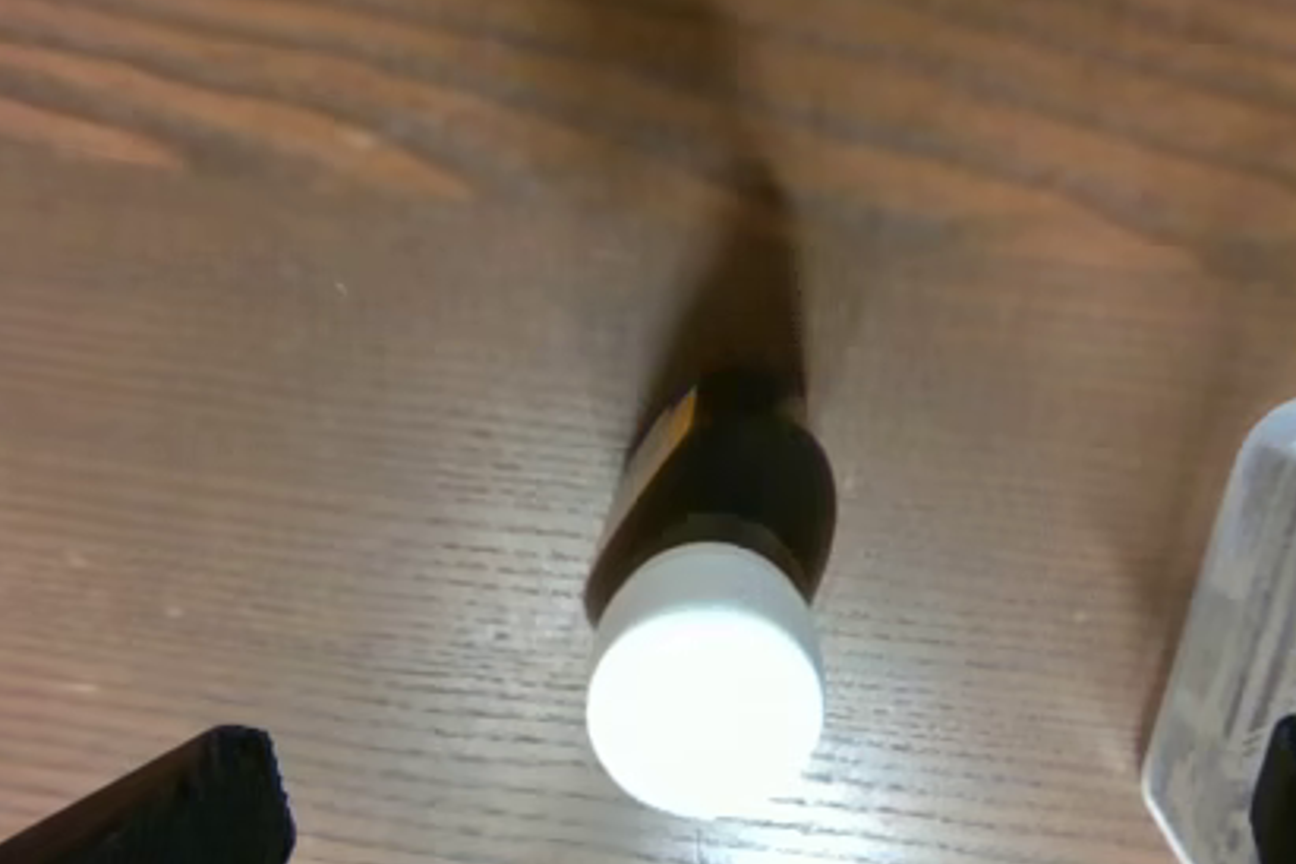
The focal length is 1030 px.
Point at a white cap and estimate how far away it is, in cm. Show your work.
Position in the image: (707, 673)
Edges: (704, 543), (704, 818)
Size in pixels = 818 - 543 = 275 px
Physical size ~ 3.4 cm
Distance = focal length * physical size / size in pixels = 1030 * 3.4 / 275 = 12.7 cm
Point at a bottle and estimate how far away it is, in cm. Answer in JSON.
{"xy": [714, 550], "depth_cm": 13.4}
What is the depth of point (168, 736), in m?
0.245
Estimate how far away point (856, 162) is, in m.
0.221
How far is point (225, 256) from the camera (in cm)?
22.1
